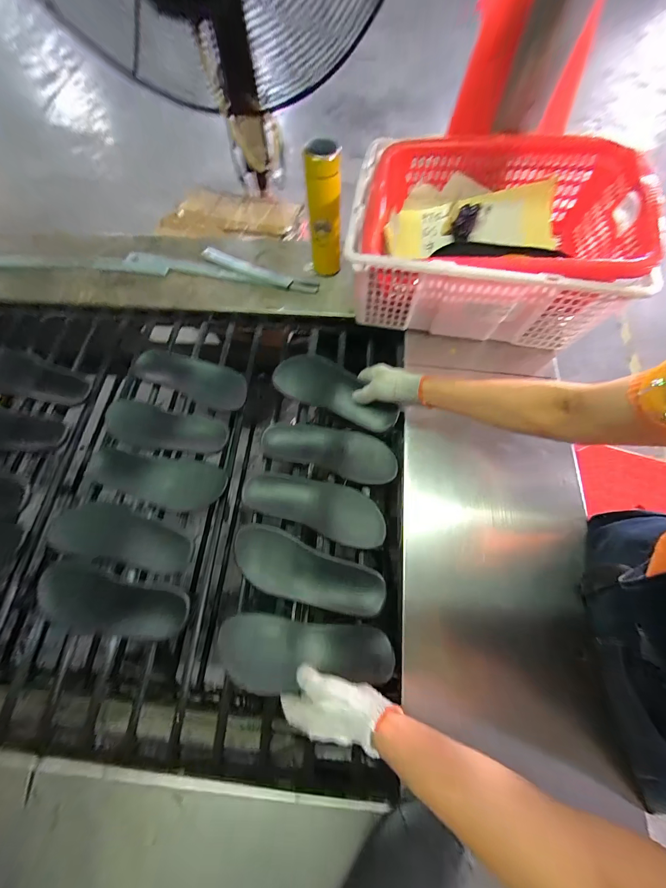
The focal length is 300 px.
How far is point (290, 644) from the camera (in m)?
0.419
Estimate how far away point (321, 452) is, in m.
0.545
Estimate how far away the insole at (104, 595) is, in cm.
47.1
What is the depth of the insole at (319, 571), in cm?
48.2
